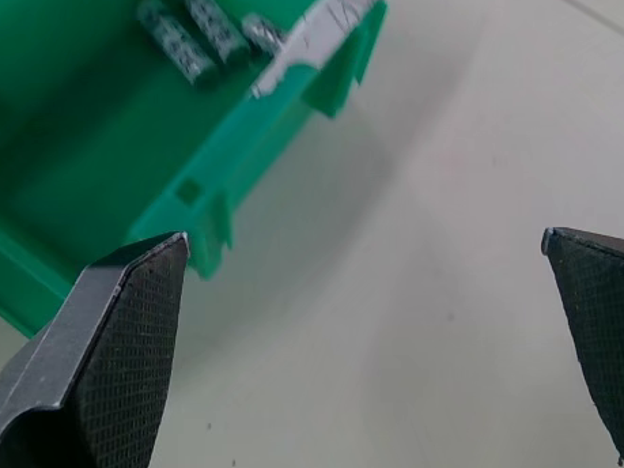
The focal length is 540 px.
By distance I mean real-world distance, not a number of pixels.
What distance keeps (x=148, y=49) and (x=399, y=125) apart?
0.403 ft

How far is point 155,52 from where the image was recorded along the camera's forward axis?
24.7 centimetres

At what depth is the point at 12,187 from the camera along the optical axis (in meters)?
0.21

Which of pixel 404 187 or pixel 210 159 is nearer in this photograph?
pixel 210 159

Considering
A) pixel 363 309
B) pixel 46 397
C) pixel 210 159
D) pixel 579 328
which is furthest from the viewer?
pixel 363 309

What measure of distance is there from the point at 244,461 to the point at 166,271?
0.12 m

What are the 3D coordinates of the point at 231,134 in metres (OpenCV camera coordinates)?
(-0.025, -0.031, 0.162)

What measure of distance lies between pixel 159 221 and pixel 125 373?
0.278 feet

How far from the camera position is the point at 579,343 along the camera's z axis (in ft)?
0.30

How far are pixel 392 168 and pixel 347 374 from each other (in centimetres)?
9.0

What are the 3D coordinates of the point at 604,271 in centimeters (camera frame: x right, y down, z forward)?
(4.5, 0.6, 8.5)

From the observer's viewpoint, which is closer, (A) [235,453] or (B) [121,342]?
(B) [121,342]

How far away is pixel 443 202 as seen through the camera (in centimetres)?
23.3

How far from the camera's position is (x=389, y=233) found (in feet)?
0.74

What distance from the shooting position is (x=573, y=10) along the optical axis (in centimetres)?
29.0

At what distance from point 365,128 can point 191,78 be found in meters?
0.08

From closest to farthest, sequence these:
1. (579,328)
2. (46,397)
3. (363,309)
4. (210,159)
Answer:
(46,397)
(579,328)
(210,159)
(363,309)

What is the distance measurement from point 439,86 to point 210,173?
0.472 ft

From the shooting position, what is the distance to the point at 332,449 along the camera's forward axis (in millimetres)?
191

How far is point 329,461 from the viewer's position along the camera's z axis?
189 millimetres

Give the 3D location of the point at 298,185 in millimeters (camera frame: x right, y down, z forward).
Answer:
(-6, -20, 226)

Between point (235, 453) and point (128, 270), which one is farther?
point (235, 453)

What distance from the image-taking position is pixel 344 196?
0.23 m
